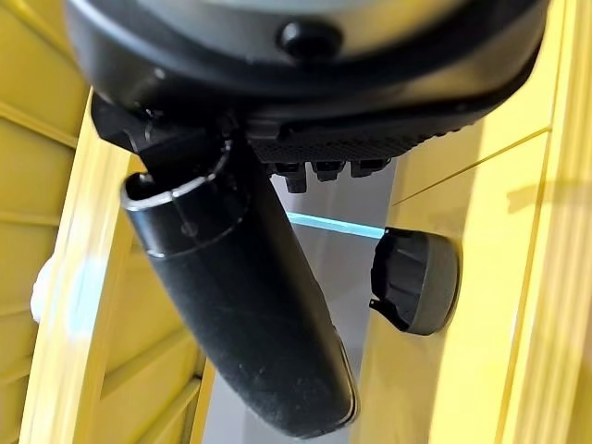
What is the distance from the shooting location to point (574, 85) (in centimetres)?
23.0

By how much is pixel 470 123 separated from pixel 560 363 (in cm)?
26.2

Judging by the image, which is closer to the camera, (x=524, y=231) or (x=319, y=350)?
(x=319, y=350)

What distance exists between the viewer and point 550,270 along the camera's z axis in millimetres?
222

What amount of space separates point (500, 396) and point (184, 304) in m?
0.29

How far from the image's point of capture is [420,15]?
4.5cm

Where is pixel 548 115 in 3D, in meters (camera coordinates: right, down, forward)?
(0.223, -0.103, 0.243)

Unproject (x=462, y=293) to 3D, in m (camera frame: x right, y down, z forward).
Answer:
(0.193, 0.073, 0.320)

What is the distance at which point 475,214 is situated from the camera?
322 mm

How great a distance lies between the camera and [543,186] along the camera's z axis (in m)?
0.23

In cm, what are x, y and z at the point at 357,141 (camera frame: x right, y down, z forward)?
(1.6, -2.3, 7.1)

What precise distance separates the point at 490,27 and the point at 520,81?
22 millimetres

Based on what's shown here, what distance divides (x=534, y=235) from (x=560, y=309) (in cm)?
6.2

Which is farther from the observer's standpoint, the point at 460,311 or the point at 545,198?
the point at 460,311

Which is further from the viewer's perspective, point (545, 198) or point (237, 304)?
point (545, 198)

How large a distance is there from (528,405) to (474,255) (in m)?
0.14

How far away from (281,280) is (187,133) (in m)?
0.04

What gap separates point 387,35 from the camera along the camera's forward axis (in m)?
0.05

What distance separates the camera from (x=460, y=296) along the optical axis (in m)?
0.32

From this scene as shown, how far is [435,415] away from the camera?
329mm

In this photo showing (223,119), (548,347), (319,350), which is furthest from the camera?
(548,347)

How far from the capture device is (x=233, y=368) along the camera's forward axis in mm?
74

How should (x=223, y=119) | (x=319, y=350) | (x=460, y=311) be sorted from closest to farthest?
(x=223, y=119) < (x=319, y=350) < (x=460, y=311)
